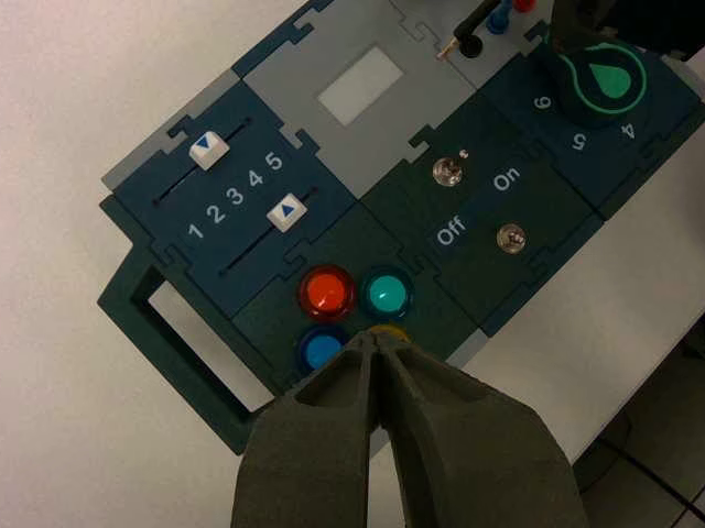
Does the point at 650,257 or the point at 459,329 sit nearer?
the point at 459,329

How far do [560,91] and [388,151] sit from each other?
110mm

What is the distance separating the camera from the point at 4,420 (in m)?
0.33

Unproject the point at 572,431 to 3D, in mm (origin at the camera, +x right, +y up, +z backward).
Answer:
(164, -126, -357)

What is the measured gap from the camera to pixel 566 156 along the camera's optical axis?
0.29m

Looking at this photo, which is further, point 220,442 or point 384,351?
point 220,442

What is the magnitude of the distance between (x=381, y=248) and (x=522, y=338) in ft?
0.51

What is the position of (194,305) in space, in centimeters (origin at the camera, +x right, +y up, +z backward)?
(-8.8, -2.3, -26.3)

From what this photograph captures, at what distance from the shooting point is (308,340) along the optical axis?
0.26 metres

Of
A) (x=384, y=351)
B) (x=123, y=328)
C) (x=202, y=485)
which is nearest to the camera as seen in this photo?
(x=384, y=351)

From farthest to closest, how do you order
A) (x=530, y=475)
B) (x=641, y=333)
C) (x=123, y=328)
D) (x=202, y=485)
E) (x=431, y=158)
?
(x=641, y=333), (x=202, y=485), (x=431, y=158), (x=123, y=328), (x=530, y=475)

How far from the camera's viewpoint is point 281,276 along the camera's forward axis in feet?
0.88

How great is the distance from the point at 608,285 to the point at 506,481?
348 millimetres

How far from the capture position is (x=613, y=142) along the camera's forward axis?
289mm

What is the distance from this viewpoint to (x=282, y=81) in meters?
0.28

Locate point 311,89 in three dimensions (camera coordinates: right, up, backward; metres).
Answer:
(-0.024, 0.103, -0.281)

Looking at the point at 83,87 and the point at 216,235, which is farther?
the point at 83,87

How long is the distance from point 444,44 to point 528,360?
0.756ft

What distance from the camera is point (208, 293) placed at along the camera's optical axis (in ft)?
0.86

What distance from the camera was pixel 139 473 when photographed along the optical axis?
13.19 inches

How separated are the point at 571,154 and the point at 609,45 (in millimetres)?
63

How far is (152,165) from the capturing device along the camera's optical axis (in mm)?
269

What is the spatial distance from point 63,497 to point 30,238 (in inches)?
7.44
